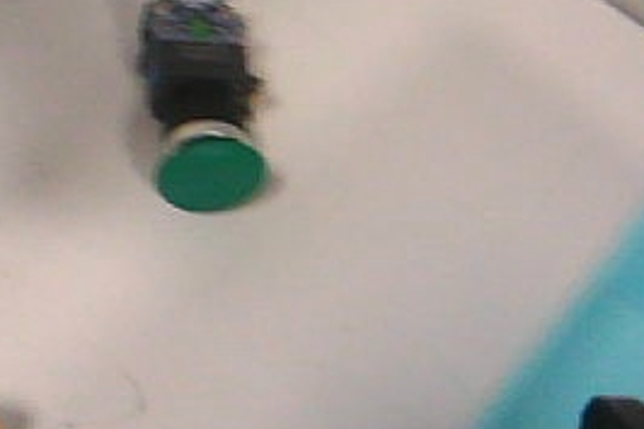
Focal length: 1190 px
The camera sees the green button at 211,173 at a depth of 15.8 inches.
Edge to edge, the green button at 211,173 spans 1.4 inches.
